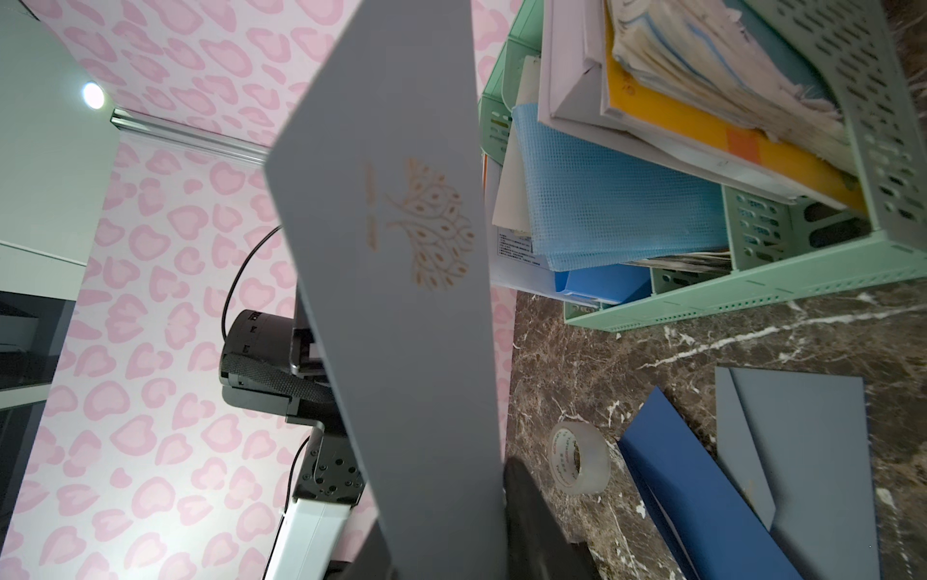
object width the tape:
4 inches
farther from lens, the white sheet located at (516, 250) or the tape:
the tape
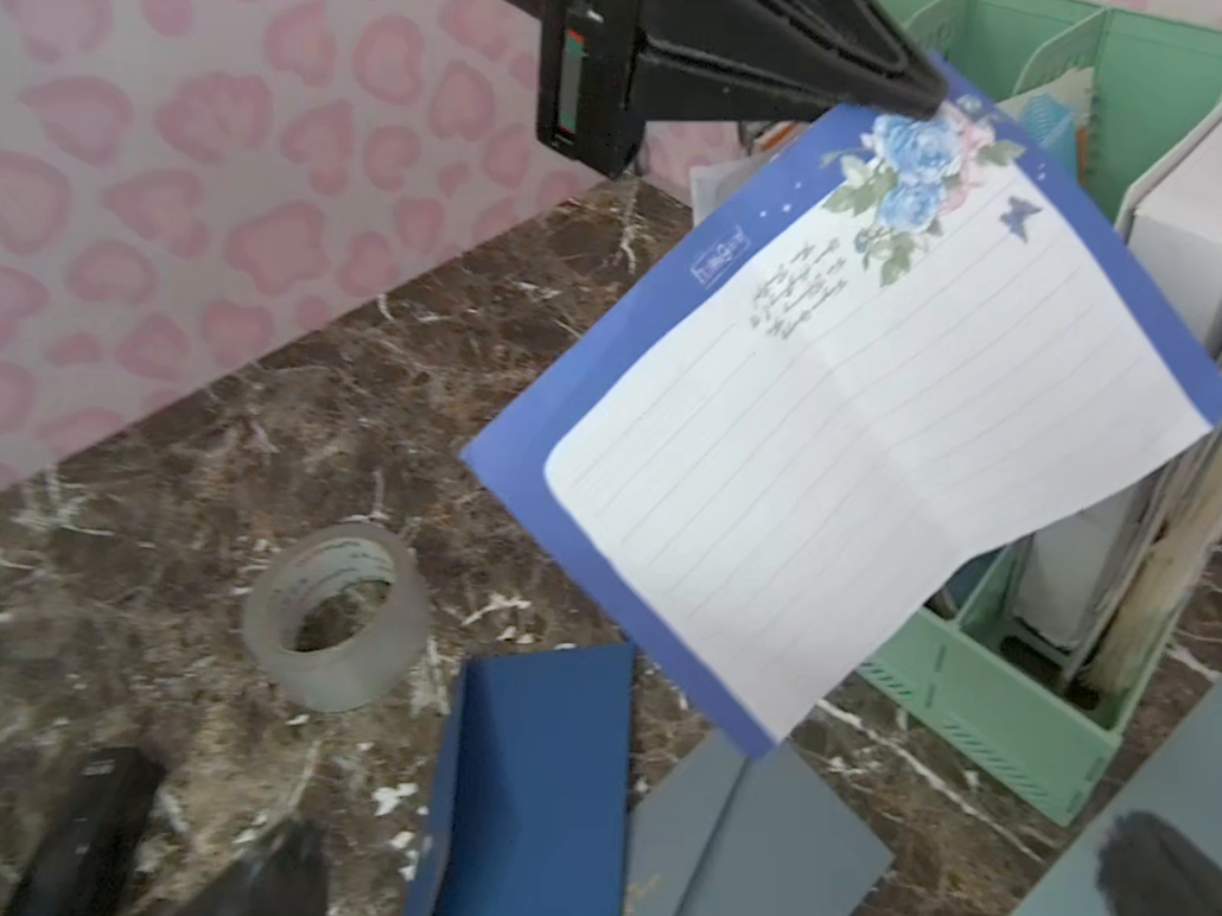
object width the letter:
7 inches
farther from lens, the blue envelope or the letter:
the blue envelope
